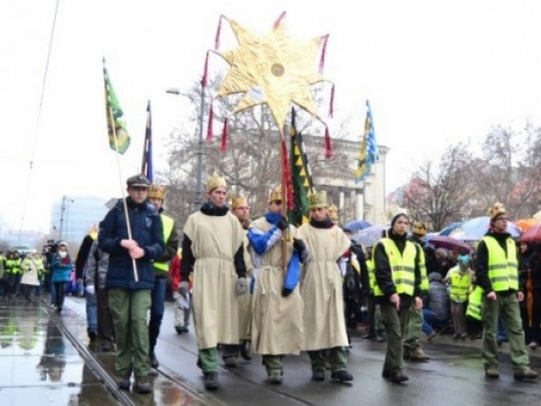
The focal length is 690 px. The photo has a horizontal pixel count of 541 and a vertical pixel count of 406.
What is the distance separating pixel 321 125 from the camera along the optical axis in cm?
4372

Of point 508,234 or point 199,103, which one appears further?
point 199,103

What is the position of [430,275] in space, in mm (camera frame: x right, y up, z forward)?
(3013, -1365, 12944)

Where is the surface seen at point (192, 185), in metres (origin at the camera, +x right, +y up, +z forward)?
(-4.94, 1.12, 43.56)

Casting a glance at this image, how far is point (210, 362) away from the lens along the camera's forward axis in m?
6.86

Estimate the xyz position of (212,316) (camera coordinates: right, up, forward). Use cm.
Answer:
(-59, -116, 706)

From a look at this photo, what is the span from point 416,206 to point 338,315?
67.9ft

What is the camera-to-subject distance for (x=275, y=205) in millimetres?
7902

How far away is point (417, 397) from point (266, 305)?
1.84 metres

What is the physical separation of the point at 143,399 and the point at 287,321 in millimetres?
1919

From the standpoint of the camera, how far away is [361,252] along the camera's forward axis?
38.5 feet

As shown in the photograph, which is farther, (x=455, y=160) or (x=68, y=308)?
(x=455, y=160)

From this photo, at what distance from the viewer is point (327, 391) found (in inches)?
267

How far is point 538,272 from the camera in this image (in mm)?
10884

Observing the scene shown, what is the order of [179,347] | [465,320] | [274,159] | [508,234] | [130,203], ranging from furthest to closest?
[274,159]
[465,320]
[179,347]
[508,234]
[130,203]

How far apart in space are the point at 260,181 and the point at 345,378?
33922 millimetres

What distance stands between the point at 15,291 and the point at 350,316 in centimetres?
1610

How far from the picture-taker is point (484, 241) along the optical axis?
7.98 metres

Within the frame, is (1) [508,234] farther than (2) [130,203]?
Yes

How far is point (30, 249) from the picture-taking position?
29.0m

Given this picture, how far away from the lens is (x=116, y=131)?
8083 mm

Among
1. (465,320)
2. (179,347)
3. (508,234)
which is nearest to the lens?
(508,234)

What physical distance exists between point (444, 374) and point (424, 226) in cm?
247
